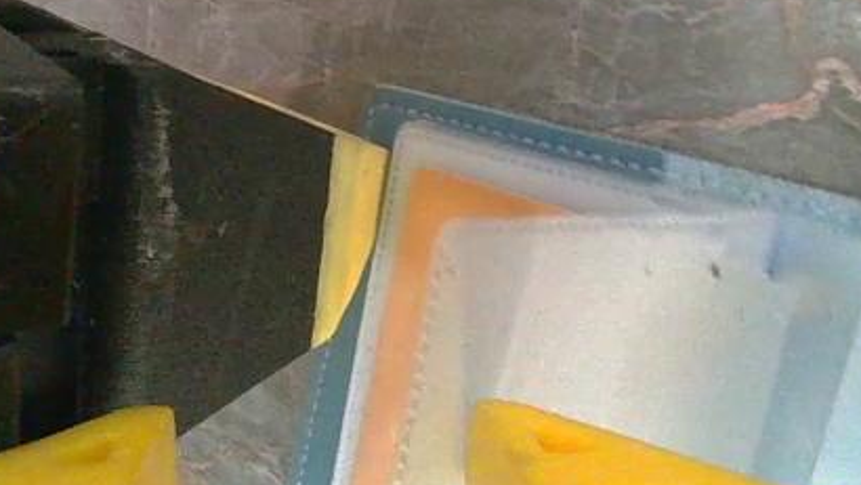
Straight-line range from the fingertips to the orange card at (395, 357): 7.2 cm.
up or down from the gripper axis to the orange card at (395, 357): Down.
